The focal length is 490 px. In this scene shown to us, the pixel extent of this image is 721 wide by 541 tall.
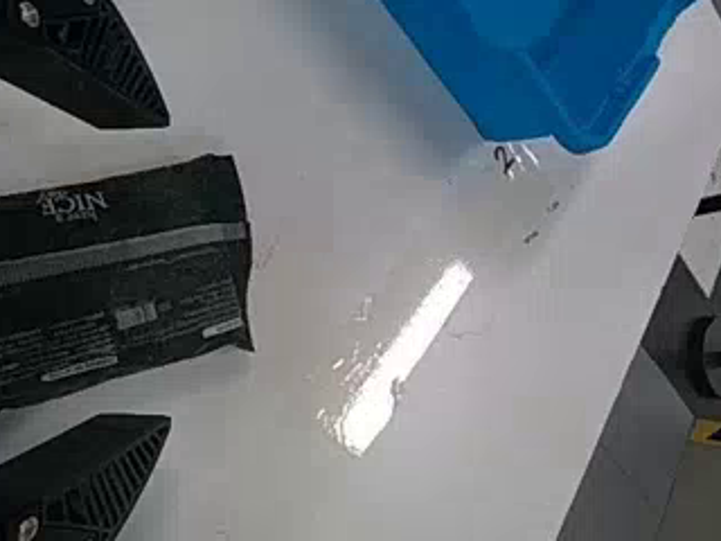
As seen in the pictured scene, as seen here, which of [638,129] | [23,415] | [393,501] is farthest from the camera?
[638,129]

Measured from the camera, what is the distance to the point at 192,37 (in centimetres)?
23.5

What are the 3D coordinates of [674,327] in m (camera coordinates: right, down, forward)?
(1.156, 0.212, 1.815)

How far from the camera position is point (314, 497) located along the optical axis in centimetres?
23.9

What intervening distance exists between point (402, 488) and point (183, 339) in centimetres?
14.9

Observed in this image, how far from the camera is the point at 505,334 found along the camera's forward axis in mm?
318

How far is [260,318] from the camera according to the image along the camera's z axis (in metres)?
0.236

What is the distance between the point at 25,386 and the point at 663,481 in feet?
6.496

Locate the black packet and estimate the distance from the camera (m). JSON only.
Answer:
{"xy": [91, 305], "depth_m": 0.170}

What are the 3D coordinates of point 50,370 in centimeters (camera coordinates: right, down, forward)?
(-10.7, 3.5, 16.5)

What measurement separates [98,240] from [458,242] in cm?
20.5

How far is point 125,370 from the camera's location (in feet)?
0.601

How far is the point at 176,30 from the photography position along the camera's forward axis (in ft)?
0.759

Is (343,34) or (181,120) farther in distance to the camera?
(343,34)

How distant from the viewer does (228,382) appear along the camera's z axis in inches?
8.85

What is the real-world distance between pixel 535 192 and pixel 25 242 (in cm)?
30.6

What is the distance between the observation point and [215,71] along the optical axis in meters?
0.239

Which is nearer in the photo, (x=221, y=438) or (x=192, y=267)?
(x=192, y=267)
